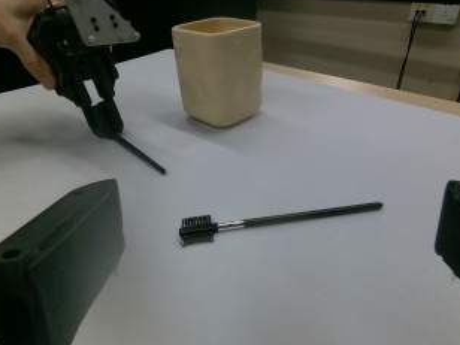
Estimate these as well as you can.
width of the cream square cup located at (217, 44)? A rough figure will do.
approx. 10cm

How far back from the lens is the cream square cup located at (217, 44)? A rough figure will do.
approx. 33cm

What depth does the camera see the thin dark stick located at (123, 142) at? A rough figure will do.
approx. 37cm

